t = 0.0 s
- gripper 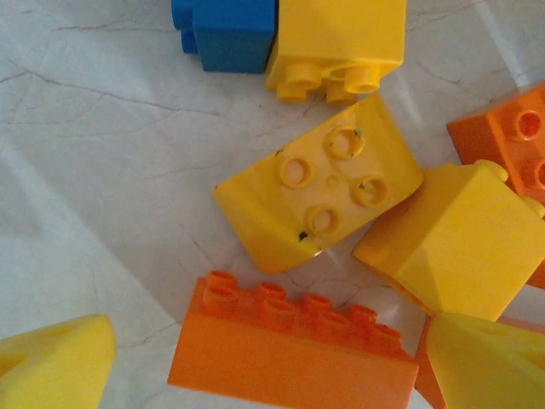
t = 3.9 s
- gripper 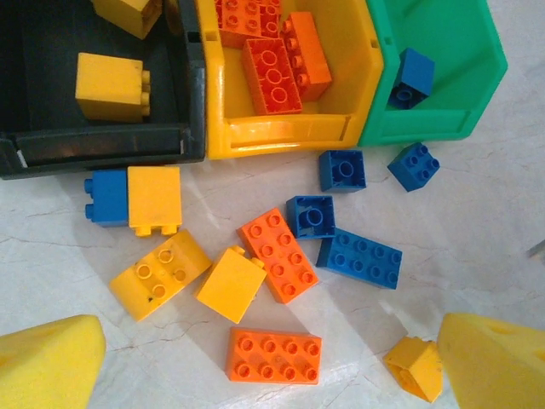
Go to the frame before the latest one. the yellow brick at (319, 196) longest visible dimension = 57 millimeters
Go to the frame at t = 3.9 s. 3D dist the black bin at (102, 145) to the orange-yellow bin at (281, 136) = 116 millimeters
